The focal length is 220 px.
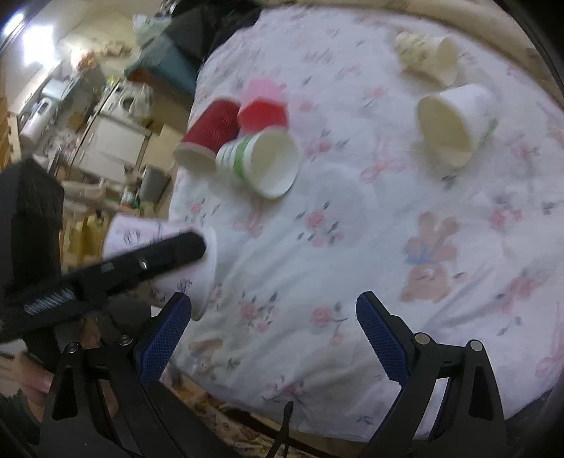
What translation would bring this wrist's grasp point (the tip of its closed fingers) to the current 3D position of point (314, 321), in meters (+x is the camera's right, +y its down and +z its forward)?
(0.037, 0.044, 0.058)

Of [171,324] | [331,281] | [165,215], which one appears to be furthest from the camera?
[165,215]

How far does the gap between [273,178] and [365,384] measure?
22.0cm

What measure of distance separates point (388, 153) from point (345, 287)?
139 millimetres

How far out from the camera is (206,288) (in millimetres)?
121

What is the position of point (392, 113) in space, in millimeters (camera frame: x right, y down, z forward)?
(134, -137, 190)

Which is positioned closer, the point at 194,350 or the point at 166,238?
the point at 166,238

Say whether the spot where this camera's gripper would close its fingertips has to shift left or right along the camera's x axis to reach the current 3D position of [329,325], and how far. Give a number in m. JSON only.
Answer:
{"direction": "right", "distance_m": 0.049}

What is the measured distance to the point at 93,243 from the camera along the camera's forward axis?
50.10 inches

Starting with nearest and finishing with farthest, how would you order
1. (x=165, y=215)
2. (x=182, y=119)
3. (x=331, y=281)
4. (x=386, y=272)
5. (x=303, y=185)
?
1. (x=386, y=272)
2. (x=331, y=281)
3. (x=303, y=185)
4. (x=182, y=119)
5. (x=165, y=215)

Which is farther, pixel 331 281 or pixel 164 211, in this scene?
pixel 164 211

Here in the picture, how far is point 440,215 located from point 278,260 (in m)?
0.166

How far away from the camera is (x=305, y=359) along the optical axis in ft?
0.570

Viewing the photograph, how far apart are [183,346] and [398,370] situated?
0.277 meters

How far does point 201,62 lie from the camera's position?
1.539ft

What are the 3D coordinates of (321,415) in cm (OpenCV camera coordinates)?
(4.5, 16.8, 14.6)

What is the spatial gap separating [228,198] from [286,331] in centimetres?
18.4

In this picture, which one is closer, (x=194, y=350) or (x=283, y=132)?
(x=283, y=132)

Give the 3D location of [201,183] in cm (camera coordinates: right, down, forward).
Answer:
(-11.7, -8.3, 33.5)

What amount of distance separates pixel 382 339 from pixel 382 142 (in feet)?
0.636

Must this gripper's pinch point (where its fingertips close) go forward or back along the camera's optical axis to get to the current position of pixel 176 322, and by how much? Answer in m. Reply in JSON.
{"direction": "back", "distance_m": 0.038}

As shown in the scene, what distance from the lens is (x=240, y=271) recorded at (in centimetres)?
24.7

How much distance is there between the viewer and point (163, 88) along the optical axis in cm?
42.6

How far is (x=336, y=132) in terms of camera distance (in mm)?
226

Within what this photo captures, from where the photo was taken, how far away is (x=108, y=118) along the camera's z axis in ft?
5.644

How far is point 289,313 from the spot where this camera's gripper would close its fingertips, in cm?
8.5

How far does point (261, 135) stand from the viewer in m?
0.195
